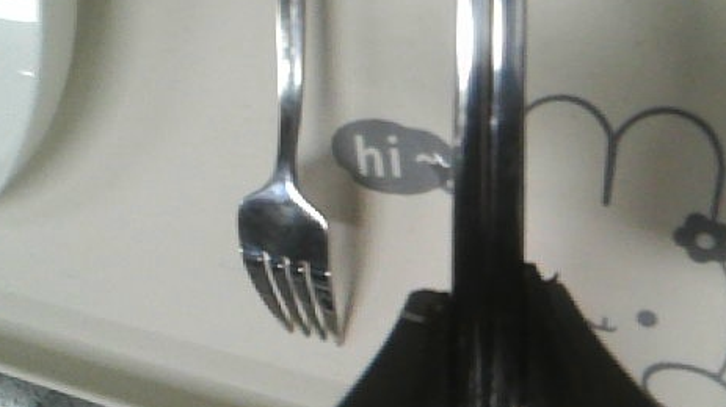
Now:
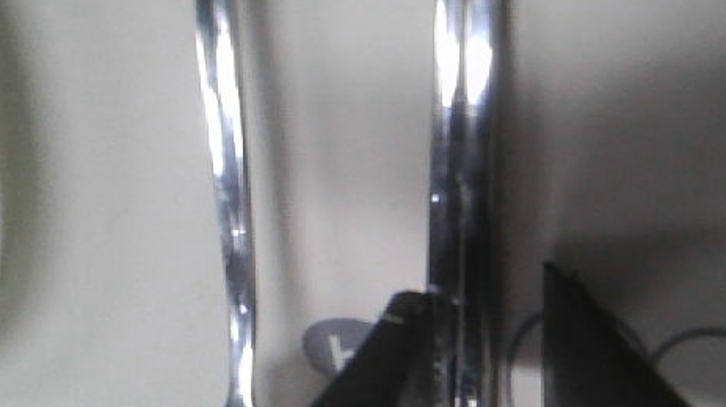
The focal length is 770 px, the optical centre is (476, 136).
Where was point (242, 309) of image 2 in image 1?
[285, 111]
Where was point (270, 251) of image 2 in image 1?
[312, 63]
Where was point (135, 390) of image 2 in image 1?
[178, 199]
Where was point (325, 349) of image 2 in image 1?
[350, 148]
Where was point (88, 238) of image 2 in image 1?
[151, 59]
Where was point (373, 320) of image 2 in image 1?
[394, 119]
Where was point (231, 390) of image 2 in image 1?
[275, 171]
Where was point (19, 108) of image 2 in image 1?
out of view
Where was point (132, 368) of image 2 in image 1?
[178, 178]
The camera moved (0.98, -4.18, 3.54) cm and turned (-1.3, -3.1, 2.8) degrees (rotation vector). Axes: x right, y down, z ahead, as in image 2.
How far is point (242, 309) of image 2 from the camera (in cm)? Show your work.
In image 1: (285, 111)
Lens distortion: small
Corrected for the turn = (285, 111) rotated by (1.3, 3.1, -2.8) degrees = (327, 102)
Parallax in y = 102 - 309 = -207 px
Pixels from centre = 102 - 136 = -34 px
Depth = (focal length * move down - pixels from centre * move ahead) / parallax = (770 * (-4.18) - (-34) * 3.54) / (-207) = (-3218.6 - (-120.36)) / (-207) = -3098.24 / (-207) = 15.0 cm
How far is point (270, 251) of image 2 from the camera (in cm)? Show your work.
In image 1: (312, 63)
Lens distortion: small
Corrected for the turn = (312, 63) rotated by (1.3, 3.1, -2.8) degrees = (351, 53)
Parallax in y = 53 - 251 = -198 px
Pixels from centre = 53 - 136 = -83 px
Depth = (focal length * move down - pixels from centre * move ahead) / parallax = (770 * (-4.18) - (-83) * 3.54) / (-198) = (-3218.6 - (-293.82)) / (-198) = -2924.78 / (-198) = 14.8 cm
